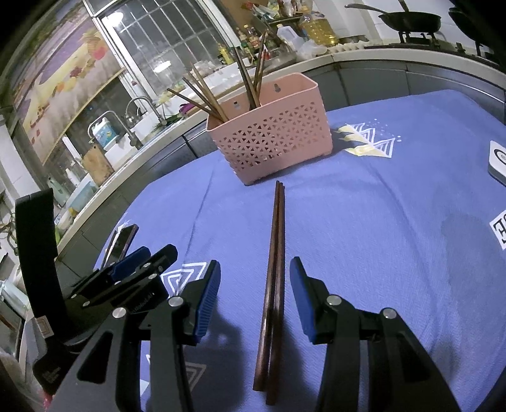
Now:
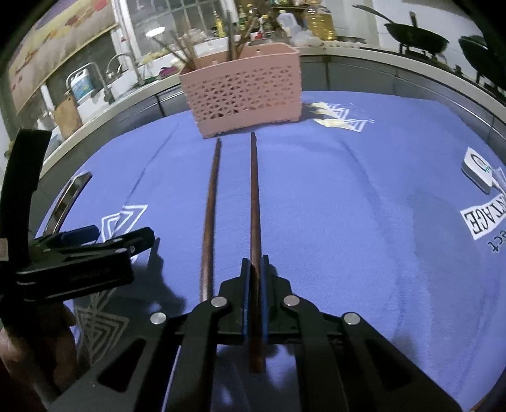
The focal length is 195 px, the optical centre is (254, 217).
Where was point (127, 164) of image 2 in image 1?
[173, 217]
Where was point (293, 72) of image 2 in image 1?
[317, 108]
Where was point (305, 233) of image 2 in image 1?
[354, 280]
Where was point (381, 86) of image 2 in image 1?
[396, 84]
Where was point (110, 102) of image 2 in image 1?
[137, 146]
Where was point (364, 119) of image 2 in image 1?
[391, 137]
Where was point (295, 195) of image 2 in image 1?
[342, 244]
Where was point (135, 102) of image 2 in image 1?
[163, 145]
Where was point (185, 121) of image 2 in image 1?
[220, 166]
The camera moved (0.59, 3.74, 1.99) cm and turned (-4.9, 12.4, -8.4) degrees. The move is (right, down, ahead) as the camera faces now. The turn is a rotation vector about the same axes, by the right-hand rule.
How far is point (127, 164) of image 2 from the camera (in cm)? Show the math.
Match in image 1: (173, 217)
Lens distortion: too large to triangulate
Depth by eye ≈ 28.1 cm
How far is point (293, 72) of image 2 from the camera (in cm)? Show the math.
Match in image 1: (317, 108)
Lens distortion: too large to triangulate
Depth by eye ≈ 19.8 cm
